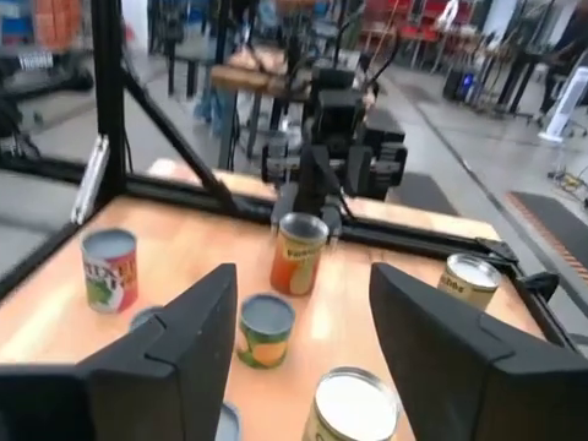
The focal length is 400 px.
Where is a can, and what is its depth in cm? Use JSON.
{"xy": [301, 238], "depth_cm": 51.7}
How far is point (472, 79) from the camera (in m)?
5.182
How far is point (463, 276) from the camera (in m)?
0.493
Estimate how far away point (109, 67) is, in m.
0.627
